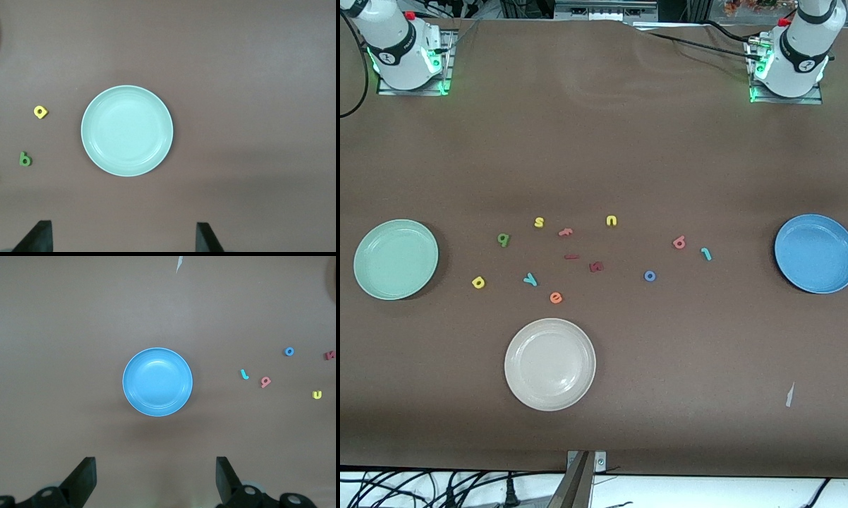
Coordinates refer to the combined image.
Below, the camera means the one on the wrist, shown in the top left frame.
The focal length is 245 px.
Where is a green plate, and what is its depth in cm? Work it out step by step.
Position in the image: (126, 129)
Edge pixels: (80, 130), (173, 130)
Apparent span = 173 - 80 = 93 px
Physical span: about 19.9 cm
Depth = focal length * physical span / apparent span = 245 * 19.9 / 93 = 52.4 cm
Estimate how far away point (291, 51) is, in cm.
51.9
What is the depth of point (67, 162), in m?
0.568
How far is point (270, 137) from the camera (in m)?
0.550
